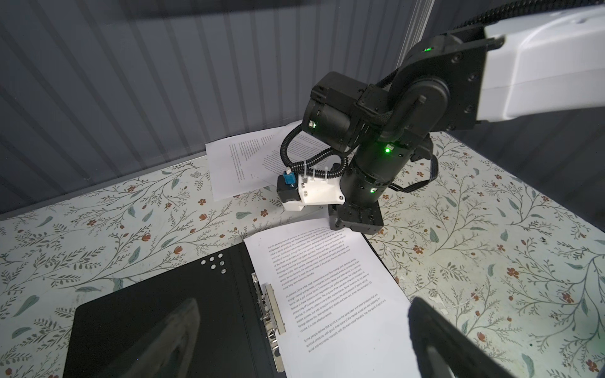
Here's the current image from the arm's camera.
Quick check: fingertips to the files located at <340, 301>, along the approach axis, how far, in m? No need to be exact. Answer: About 0.17 meters
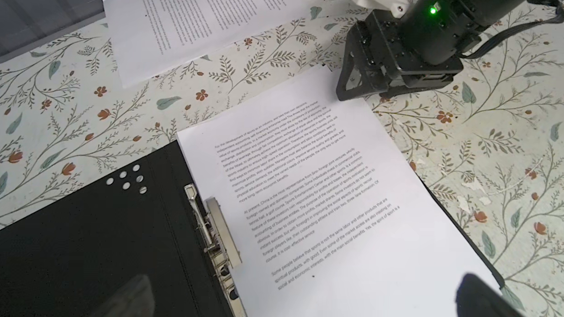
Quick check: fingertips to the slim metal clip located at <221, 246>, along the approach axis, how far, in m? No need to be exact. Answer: About 0.15 meters
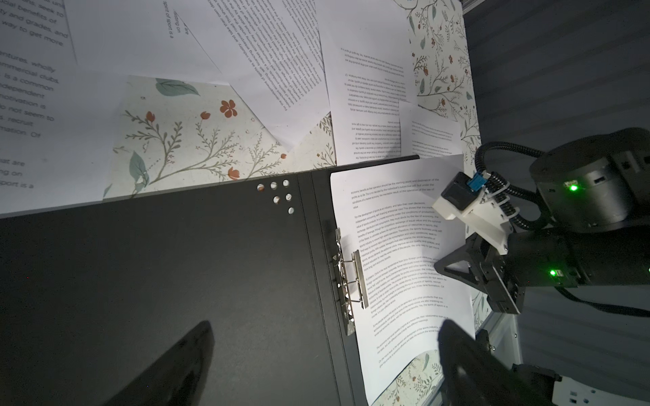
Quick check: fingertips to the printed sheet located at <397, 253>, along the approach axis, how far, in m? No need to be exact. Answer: About 0.23 meters
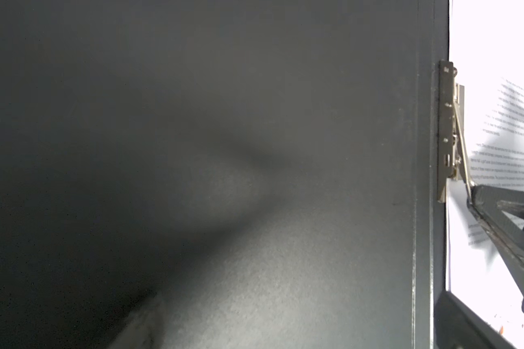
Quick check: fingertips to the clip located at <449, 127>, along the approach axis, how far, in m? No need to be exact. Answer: About 0.13 meters
